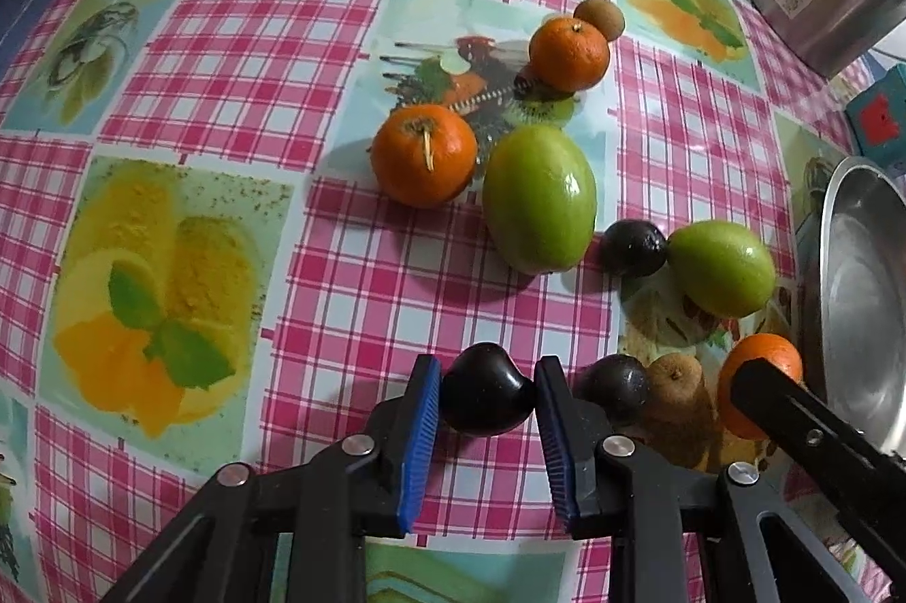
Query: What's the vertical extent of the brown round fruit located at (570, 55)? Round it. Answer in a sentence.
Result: As it sits, the brown round fruit located at (570, 55) is 3 centimeters tall.
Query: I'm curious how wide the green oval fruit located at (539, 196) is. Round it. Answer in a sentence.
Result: A grasp on the green oval fruit located at (539, 196) requires a jaw opening of about 4 centimeters.
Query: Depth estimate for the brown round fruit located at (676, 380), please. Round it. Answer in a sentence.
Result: Measured from the camera, the brown round fruit located at (676, 380) is 14 centimeters away.
